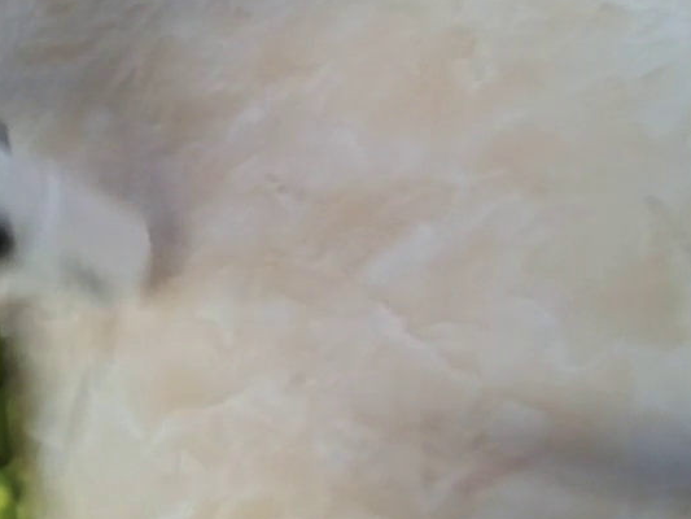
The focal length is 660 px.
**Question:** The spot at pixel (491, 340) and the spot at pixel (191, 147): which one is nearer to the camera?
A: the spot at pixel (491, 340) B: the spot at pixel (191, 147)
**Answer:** A

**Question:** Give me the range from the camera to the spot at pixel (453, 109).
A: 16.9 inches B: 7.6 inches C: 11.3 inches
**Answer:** B

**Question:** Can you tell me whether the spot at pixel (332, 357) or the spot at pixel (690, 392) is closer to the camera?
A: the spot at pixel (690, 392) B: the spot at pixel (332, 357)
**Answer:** A

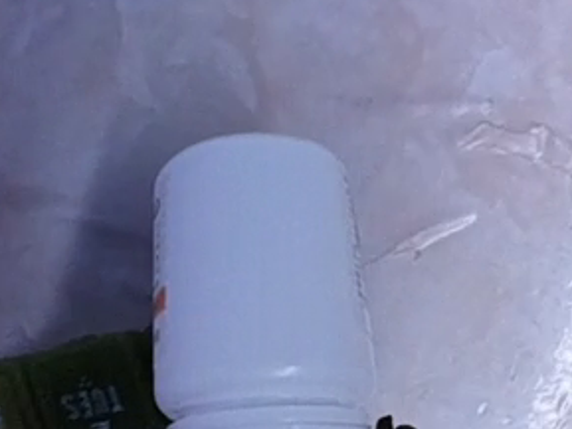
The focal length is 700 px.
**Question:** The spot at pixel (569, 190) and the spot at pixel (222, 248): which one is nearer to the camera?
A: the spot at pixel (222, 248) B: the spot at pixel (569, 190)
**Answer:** A

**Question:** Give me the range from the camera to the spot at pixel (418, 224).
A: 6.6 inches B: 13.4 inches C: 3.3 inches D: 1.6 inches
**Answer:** A

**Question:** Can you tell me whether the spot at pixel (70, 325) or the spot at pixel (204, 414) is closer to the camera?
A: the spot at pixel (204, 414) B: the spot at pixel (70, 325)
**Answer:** A

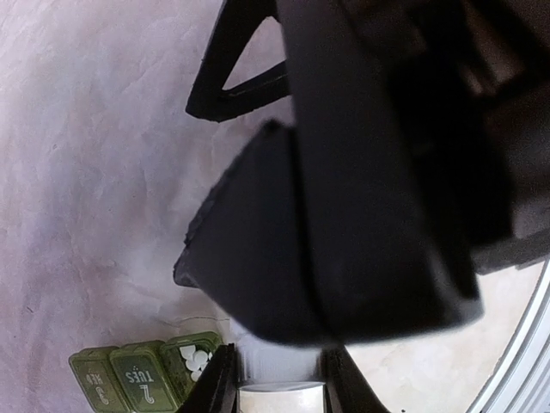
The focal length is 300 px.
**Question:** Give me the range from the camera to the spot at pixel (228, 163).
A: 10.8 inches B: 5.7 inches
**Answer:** B

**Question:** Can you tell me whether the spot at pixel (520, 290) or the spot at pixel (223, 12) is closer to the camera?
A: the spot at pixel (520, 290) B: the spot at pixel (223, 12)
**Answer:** B

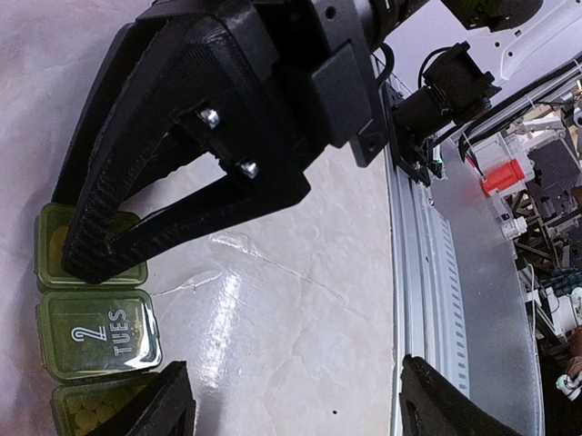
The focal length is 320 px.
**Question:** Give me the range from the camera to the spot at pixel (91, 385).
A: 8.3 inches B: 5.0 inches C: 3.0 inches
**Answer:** C

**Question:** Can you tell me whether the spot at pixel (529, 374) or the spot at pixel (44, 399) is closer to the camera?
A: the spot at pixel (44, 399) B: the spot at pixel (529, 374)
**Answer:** A

